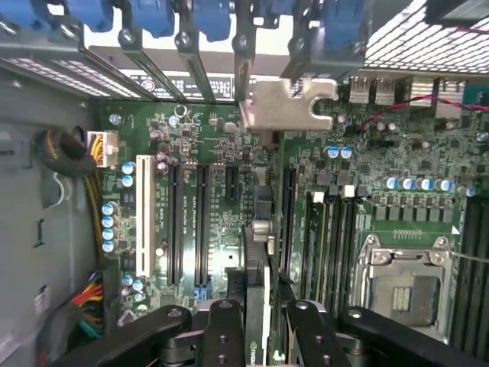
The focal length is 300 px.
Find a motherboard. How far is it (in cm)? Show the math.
Location: (365, 200)
Edge pixels: (104, 204), (463, 222)
Size in the image = sqrt((463 - 104)^2 + (222 - 204)^2) = 359 px
Physical size: about 26.9 cm
Distance = focal length * physical size / size in the image = 300 * 26.9 / 359 = 22.5 cm
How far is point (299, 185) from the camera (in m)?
0.223
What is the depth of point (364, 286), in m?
0.230
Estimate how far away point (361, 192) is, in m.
0.206
